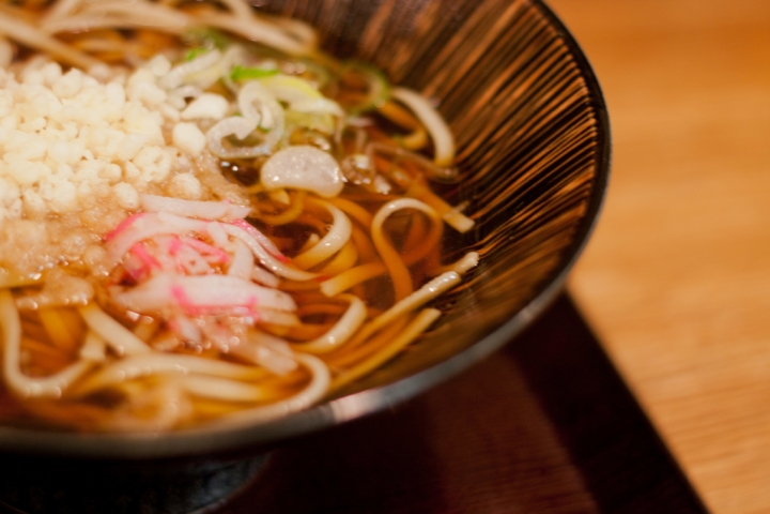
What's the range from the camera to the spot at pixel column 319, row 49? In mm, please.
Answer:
304 mm
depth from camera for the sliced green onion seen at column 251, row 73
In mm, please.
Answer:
269 mm
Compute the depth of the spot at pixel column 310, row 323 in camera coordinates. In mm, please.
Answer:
224 mm
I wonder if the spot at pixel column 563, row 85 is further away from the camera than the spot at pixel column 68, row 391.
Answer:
yes
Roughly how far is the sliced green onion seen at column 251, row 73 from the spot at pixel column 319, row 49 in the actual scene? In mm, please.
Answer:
41 mm
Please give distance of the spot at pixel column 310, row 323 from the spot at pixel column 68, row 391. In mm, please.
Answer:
53 mm
